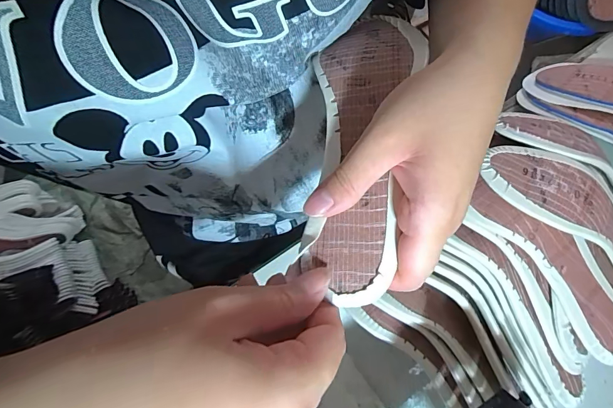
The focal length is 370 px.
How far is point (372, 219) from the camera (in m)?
0.21
